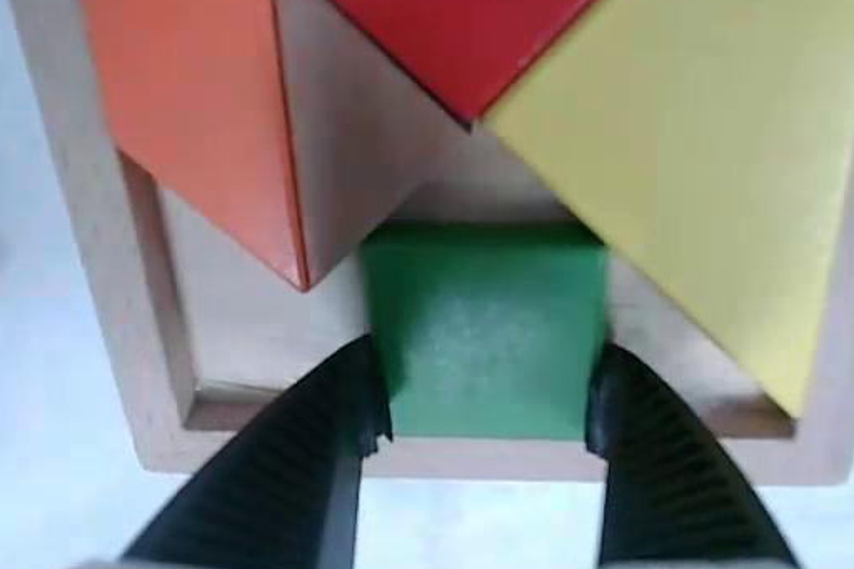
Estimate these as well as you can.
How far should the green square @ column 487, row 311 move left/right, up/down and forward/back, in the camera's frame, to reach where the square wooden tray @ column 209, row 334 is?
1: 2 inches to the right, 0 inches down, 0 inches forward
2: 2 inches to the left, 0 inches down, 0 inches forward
2
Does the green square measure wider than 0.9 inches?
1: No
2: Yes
2
